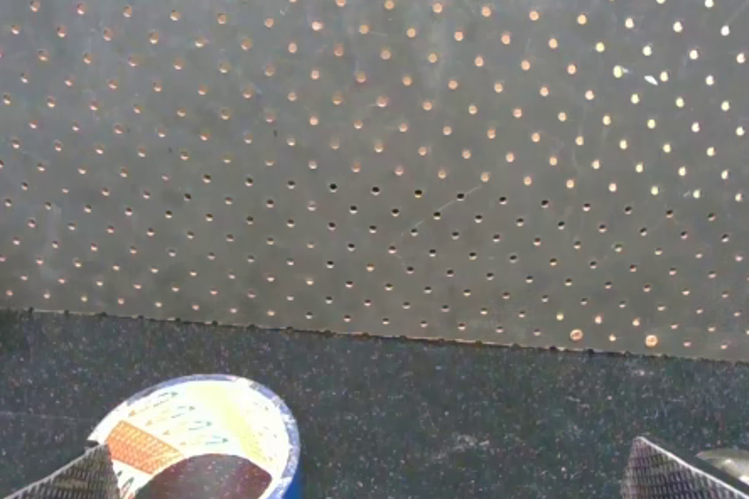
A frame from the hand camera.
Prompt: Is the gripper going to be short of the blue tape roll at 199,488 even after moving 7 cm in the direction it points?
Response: Yes.

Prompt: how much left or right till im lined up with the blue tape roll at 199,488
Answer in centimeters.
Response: Left by 8.6 cm.

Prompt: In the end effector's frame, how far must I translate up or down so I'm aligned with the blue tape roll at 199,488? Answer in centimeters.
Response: Down by 14.2 cm.

